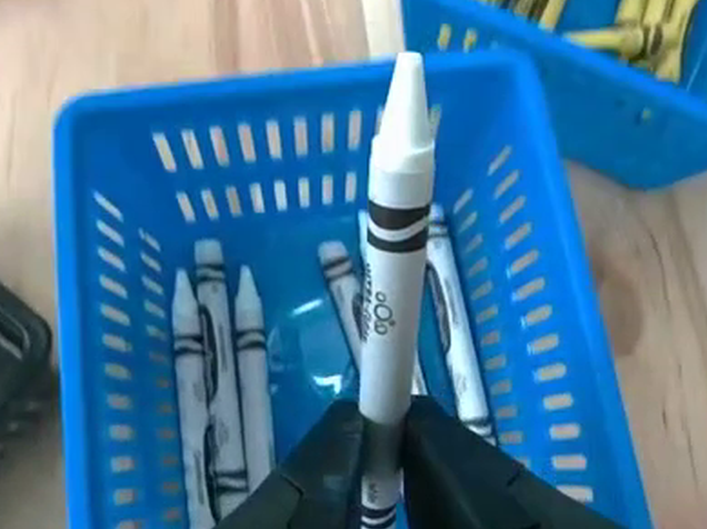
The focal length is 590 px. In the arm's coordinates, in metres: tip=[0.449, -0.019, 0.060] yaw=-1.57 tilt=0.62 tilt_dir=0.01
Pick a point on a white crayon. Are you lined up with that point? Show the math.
White crayon: at (386, 268)
Going straight down, the gripper lands at: (364, 451)
Error right in the picture ≈ -0.001 m
Error up in the picture ≈ 0.018 m
Picture right, in the arm's axes = (cos(yaw), sin(yaw)) = (cos(-1.57), sin(-1.57)) = (0.001, -1.000)
Picture up, in the arm's axes = (-sin(yaw), cos(yaw)) = (1.000, 0.001)
Move = error right * picture right + error up * picture up = -0.001 * (0.001, -1.000) + 0.018 * (1.000, 0.001) = (0.018, 0.001) m
Goal = tip + move = (0.449, -0.019) + (0.018, 0.001) = (0.467, -0.018) m
Distance to move = sqrt(0.018^2 + 0.001^2) = 0.018 m
Lined up (within 0.02 m)? 0.018 < 0.02, so yes
